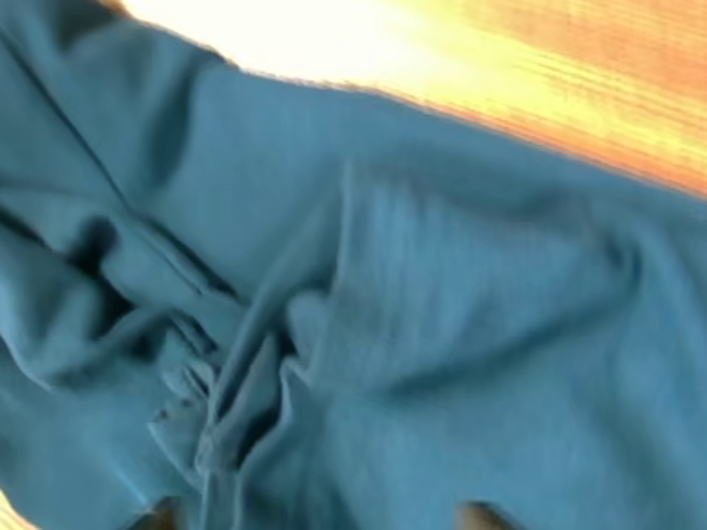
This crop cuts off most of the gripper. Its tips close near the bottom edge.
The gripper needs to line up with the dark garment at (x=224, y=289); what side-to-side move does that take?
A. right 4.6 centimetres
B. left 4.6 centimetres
B
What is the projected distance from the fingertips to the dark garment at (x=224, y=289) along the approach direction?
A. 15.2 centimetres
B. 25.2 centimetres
A
